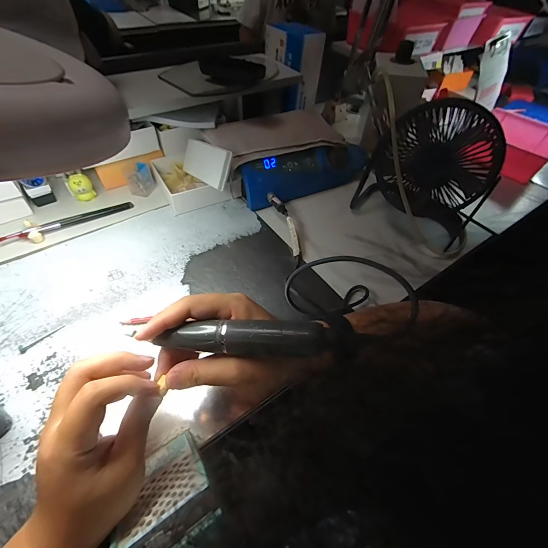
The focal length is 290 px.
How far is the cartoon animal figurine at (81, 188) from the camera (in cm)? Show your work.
Endpoints: (75, 172), (88, 201)
Actual size ≈ 5.4 cm
Apparent size = √((88 - 75)² + (201 - 172)²) = 32 px
Depth = focal length × actual size / apparent size = 290 × 5.4 / 32 = 48.9 cm
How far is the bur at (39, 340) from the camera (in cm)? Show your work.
Endpoints: (19, 352), (63, 325)
Actual size ≈ 6.1 cm
Apparent size = √((63 - 19)² + (352 - 325)²) = 52 px
Depth = focal length × actual size / apparent size = 290 × 6.1 / 52 = 34.0 cm
